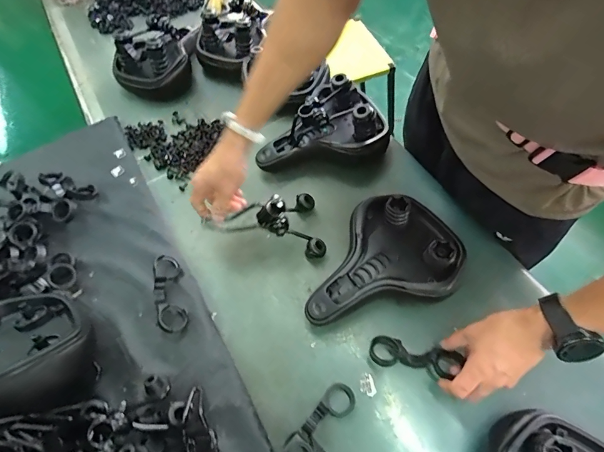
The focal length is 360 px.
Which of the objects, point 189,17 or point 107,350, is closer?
point 107,350

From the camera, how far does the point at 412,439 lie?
1.534ft

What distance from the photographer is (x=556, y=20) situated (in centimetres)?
24.1

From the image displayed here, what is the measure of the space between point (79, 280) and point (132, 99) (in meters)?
0.464

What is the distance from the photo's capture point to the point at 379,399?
494 mm

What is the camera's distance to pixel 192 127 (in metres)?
0.768

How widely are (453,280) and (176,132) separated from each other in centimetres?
61.5

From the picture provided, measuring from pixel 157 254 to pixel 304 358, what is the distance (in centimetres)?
30.5

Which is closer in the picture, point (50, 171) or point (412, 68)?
point (50, 171)

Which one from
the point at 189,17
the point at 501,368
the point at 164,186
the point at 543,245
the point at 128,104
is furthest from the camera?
the point at 189,17

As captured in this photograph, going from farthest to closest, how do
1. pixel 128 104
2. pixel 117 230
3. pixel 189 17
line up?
pixel 189 17, pixel 128 104, pixel 117 230

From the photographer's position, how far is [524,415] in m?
0.435

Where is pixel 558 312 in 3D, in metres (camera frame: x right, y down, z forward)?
(0.274, 0.093, 0.384)

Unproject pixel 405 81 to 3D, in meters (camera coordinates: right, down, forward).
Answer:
(0.595, -0.832, 2.060)

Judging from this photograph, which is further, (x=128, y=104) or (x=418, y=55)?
(x=418, y=55)

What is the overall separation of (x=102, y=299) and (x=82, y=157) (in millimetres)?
310

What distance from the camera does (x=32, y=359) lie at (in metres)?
0.389

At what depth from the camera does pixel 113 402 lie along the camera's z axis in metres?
0.505

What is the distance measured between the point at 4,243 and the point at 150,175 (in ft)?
0.851

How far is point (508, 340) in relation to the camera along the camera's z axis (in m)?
0.410

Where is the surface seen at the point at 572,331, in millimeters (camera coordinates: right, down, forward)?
(283, 110, 374)

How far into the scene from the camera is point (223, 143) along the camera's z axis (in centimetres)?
50.6

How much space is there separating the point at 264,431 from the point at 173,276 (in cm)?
26.7
